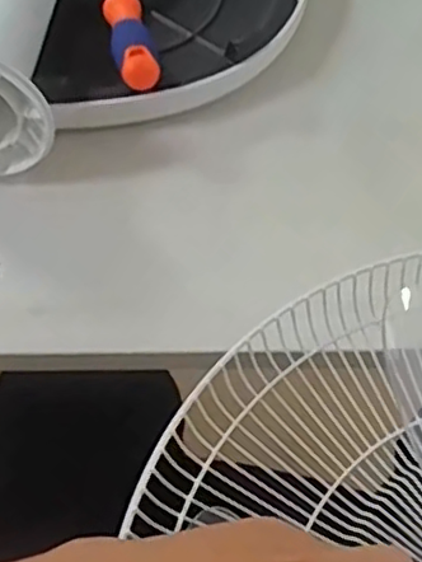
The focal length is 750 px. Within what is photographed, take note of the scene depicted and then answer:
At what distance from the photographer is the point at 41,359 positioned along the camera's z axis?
1.679ft

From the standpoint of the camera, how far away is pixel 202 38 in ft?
2.152

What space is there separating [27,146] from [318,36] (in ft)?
0.842

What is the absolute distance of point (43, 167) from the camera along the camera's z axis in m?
0.594

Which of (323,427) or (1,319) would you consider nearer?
(323,427)

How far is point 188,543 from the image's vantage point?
308 mm

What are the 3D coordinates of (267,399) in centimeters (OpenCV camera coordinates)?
(3.2, 6.8, 41.9)

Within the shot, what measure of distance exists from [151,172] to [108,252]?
0.245 ft

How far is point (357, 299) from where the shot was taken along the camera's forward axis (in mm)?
434

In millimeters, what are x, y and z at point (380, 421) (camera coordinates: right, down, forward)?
(101, 83, 430)

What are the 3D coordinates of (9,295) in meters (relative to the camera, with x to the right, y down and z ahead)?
(-0.140, 0.012, 0.544)

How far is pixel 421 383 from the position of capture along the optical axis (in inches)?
17.87

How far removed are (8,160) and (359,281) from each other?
11.57 inches

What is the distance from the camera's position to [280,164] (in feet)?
1.908

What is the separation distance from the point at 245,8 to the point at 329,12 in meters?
0.072

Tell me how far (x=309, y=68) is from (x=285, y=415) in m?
0.326

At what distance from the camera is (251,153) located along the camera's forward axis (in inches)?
23.15

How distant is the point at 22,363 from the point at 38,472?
187mm

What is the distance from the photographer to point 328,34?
64.5cm

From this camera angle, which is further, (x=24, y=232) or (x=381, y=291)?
(x=24, y=232)
